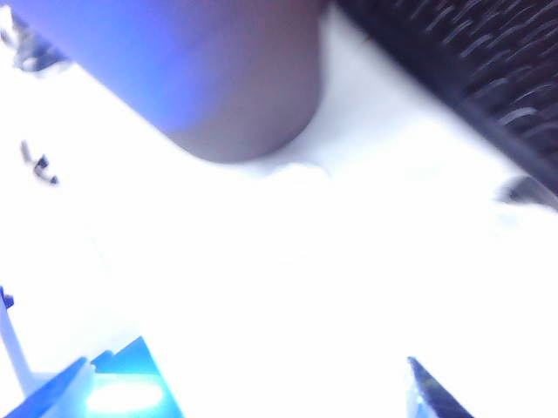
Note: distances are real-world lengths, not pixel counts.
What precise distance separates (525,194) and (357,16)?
0.201 m

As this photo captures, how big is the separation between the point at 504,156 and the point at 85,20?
0.940ft

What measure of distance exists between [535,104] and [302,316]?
238mm

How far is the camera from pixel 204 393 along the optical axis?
33.8 centimetres

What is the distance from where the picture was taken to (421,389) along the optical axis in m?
0.090

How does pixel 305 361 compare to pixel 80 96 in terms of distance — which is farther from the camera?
pixel 80 96

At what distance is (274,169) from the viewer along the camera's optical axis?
33.7 centimetres

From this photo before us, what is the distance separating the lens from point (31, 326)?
0.348 metres

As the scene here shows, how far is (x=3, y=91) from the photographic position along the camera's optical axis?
441mm

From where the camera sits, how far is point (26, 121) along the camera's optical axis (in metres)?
0.422

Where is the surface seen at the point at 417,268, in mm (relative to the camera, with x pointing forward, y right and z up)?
(287, 96, -44)

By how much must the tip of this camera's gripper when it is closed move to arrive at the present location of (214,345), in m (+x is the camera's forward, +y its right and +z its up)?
(0.235, -0.049, -0.078)

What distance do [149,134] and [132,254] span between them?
11.6cm

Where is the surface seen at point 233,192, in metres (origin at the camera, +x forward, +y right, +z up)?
(0.340, -0.044, 0.014)

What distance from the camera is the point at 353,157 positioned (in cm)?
32.6

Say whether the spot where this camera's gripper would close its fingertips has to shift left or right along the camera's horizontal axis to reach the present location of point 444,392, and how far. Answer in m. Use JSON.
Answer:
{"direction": "right", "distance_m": 0.043}

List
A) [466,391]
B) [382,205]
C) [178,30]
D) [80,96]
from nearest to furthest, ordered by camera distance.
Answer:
[178,30], [466,391], [382,205], [80,96]

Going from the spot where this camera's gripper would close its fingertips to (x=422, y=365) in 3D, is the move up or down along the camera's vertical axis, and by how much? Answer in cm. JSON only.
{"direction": "down", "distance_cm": 6.7}

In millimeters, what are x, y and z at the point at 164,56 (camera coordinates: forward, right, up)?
(198, -59, 75)

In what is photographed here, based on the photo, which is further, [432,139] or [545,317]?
[432,139]

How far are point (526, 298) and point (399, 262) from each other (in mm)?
83

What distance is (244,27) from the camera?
19.2cm

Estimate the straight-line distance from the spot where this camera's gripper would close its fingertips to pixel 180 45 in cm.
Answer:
15.6

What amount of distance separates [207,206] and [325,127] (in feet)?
0.403

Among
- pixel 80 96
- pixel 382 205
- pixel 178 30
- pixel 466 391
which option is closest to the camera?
pixel 178 30

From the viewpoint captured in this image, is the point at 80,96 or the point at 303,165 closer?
the point at 303,165

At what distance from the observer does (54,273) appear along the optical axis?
14.30 inches
